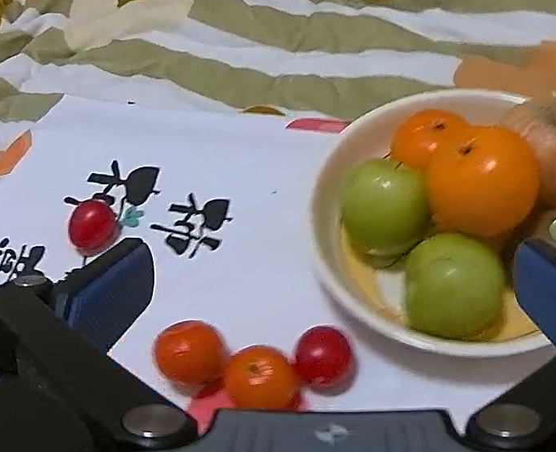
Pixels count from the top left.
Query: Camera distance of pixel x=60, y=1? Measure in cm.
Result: 99 cm.
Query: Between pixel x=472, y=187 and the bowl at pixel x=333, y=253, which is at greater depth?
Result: The bowl at pixel x=333, y=253 is the farther one.
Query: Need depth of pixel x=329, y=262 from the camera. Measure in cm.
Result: I'd say 33 cm.
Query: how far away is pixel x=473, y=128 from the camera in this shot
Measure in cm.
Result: 30 cm, roughly.
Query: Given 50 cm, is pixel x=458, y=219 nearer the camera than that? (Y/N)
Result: Y.
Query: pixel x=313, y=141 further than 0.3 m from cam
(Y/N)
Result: Y.
